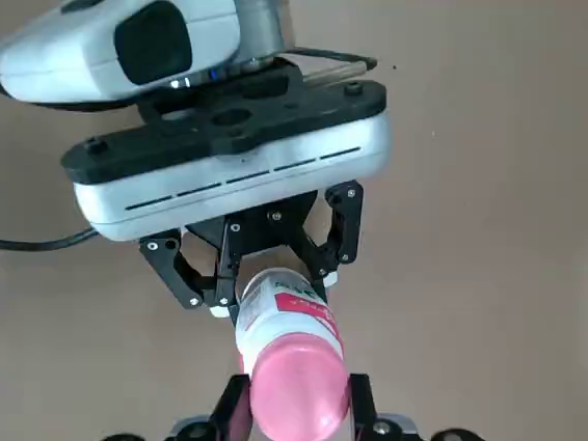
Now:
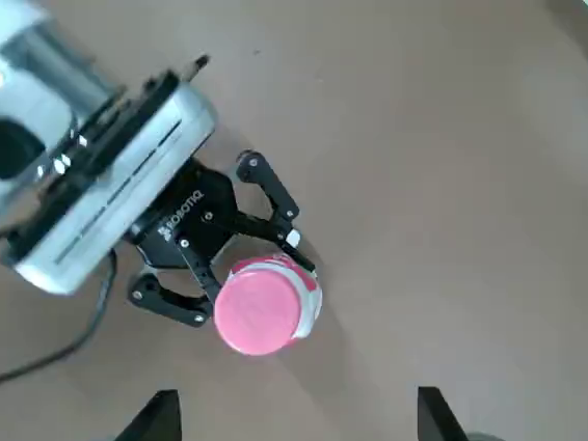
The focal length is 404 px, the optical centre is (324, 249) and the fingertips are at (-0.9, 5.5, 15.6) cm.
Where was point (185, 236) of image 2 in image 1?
[241, 221]
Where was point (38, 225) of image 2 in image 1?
[140, 159]
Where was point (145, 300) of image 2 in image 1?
[155, 254]
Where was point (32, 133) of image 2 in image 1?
[189, 44]
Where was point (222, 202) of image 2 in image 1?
[296, 211]
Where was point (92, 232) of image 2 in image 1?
[189, 199]
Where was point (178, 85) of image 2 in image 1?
[382, 111]
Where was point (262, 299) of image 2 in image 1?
[314, 384]
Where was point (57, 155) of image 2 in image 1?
[185, 77]
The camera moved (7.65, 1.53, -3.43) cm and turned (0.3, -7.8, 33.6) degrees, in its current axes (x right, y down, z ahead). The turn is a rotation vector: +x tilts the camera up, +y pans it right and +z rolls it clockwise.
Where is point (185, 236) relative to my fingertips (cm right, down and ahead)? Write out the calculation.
Match in image 1: (241, 221)
Lens distortion: small
Without the rotation = (241, 221) rotated by (-0.3, 7.8, -33.6) degrees = (293, 258)
Shift in x = 293 - 185 = 108 px
Pixels from centre = 293 - 324 = -31 px
Depth = (focal length · move right - pixels from centre · move ahead) / shift = (404 · 7.65 - (-31) · (-3.43)) / 108 = (3090.6 - 106.33) / 108 = 2984.27 / 108 = 27.6 cm
Right of the camera = (x - centre x) · depth / focal length = (185 - 324) · 27.6 / 404 = -9.5 cm
Down from the camera = (y - centre y) · depth / focal length = (236 - 249) · 27.6 / 404 = -0.9 cm
From the fingertips = (right, down, depth) - fingertips = (-9.5, -0.9, 27.6) - (-0.9, 5.5, 15.6) = (-8.6, -6.4, 12.0) cm
If I closed now, would that point be between the fingertips? no
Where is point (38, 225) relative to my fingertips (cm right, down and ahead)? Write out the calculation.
Match in image 1: (140, 159)
Lens distortion: small
Without the rotation = (140, 159) rotated by (-0.3, 7.8, -33.6) degrees = (183, 261)
Shift in x = 183 - 38 = 145 px
Pixels from centre = 183 - 324 = -141 px
Depth = (focal length · move right - pixels from centre · move ahead) / shift = (404 · 7.65 - (-141) · (-3.43)) / 145 = (3090.6 - 483.63) / 145 = 2606.97 / 145 = 18.0 cm
Right of the camera ≈ -12.9 cm
Down from the camera ≈ -1.1 cm
From the fingertips = (right, down, depth) - fingertips = (-12.9, -1.1, 18.0) - (-0.9, 5.5, 15.6) = (-12.0, -6.6, 2.4) cm
If I closed now, would that point be between the fingertips? no
